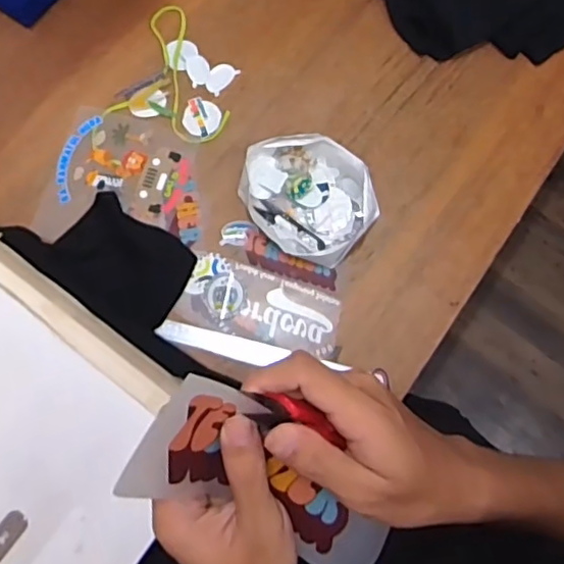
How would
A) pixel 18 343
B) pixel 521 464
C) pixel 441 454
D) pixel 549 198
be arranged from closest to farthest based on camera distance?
pixel 441 454 < pixel 521 464 < pixel 18 343 < pixel 549 198

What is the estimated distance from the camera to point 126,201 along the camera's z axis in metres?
0.879

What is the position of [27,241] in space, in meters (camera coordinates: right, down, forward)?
(-0.347, -0.059, 0.833)

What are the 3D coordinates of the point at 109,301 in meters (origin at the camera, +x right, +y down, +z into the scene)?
(-0.234, 0.022, 0.836)

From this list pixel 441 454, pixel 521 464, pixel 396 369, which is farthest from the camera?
pixel 396 369

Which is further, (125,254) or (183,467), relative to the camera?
(125,254)

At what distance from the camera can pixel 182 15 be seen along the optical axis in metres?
0.934

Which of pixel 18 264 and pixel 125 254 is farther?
pixel 125 254

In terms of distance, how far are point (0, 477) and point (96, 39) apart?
2.139 feet

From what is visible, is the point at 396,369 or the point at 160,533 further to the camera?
the point at 396,369

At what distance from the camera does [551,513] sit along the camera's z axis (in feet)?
1.223

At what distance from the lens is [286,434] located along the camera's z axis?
298 mm

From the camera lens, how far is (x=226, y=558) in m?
0.320

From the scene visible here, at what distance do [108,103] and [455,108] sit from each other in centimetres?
54.3

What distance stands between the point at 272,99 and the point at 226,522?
703 mm

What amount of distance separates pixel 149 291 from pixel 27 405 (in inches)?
9.45

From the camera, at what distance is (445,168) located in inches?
34.68

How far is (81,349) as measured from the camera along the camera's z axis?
66.8cm

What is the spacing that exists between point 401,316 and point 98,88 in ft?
1.901

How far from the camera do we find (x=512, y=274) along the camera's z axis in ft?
5.435

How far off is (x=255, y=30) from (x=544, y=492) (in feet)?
2.614

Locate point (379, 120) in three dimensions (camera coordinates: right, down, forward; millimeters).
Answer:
(153, -252, 897)

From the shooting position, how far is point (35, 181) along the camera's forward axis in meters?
0.895
